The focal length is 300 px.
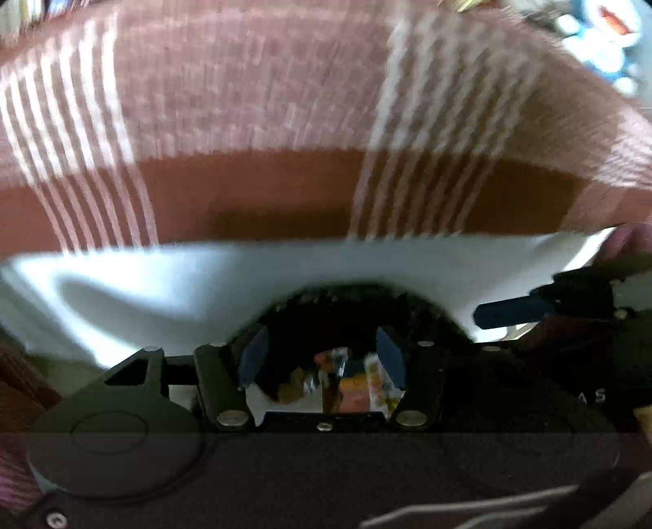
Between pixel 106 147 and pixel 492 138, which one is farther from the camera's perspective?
pixel 492 138

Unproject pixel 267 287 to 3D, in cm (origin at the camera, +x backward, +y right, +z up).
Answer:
(-33.3, -6.2, -3.5)

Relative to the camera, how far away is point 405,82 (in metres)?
0.121

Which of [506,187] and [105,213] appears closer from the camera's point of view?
[105,213]

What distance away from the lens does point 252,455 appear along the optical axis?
1.86 inches

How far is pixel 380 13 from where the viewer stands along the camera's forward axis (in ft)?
0.316

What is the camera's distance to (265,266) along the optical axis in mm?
304

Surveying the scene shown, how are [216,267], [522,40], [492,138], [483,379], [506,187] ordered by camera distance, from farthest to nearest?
[216,267]
[506,187]
[492,138]
[522,40]
[483,379]

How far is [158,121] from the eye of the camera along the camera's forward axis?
0.387ft

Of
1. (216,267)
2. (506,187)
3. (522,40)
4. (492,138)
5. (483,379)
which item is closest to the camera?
(483,379)

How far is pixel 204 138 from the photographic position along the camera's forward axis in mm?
131

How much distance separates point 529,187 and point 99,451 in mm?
255

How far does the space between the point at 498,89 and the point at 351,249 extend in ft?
0.647

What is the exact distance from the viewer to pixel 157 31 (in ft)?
0.285

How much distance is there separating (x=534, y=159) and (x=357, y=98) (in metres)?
0.129

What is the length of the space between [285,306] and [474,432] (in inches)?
10.20

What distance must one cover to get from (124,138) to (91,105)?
0.027m

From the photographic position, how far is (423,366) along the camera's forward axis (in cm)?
8.8

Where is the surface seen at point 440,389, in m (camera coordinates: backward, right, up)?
(-0.071, 0.031, -0.035)

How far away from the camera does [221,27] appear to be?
9.3 cm

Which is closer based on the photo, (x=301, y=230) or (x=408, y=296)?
(x=301, y=230)

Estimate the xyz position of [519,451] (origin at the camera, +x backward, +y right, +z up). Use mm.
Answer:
(-40, 38, -38)

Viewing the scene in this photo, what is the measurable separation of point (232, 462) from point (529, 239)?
1.261ft
